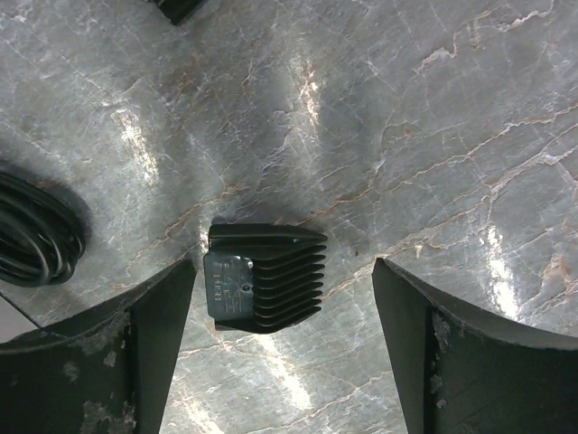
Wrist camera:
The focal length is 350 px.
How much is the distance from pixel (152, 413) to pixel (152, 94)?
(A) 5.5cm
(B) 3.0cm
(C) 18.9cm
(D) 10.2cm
(D)
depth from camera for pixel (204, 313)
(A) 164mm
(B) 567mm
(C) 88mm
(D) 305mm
(A)
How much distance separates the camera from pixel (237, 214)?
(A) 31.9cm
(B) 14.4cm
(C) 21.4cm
(B)
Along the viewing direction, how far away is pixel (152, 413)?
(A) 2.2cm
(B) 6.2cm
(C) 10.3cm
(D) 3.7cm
(C)
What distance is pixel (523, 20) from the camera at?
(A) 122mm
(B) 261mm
(A)
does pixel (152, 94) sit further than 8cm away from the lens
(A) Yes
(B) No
(A)
